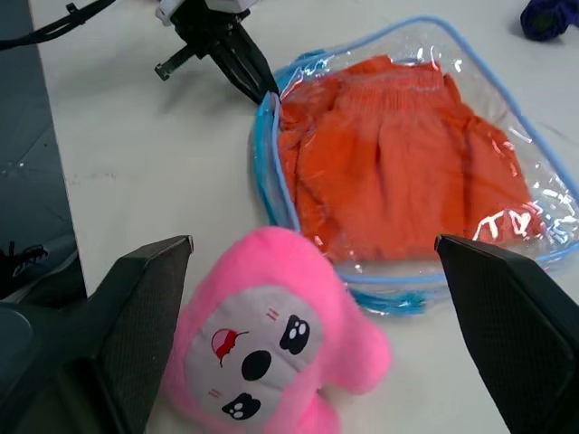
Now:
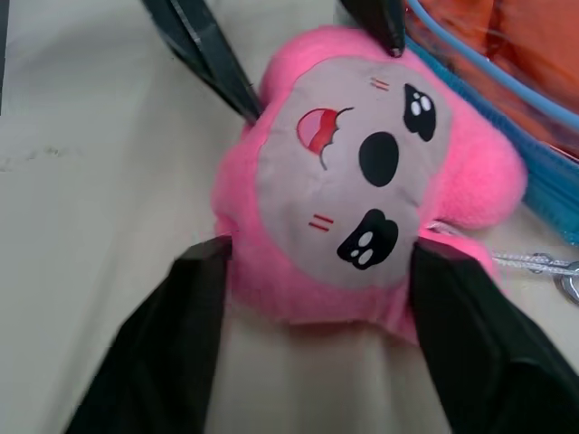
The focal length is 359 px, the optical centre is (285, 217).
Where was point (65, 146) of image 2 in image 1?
[114, 172]
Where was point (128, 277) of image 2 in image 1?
hidden
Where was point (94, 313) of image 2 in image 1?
hidden
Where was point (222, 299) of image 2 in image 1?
on the gripper
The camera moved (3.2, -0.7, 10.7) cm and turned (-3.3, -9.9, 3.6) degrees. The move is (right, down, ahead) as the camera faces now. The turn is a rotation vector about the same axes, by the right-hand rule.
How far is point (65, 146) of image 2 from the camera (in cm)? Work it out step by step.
Same point in image 1: (114, 172)
Lens distortion: small
Without the rotation = (114, 172) rotated by (3.3, 9.9, -3.6) degrees = (181, 163)
Shift in x = 181 - 65 = 116 px
Pixels from centre = 181 - 285 = -104 px
Depth = (focal length × move right - pixels from centre × move ahead) / shift = (359 × 3.2 - (-104) × 10.7) / 116 = (1148.8 - (-1112.8)) / 116 = 2261.6 / 116 = 19.5 cm
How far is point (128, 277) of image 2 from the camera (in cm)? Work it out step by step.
Same point in image 1: hidden, so can't triangulate
Estimated depth ≈ 13.9 cm
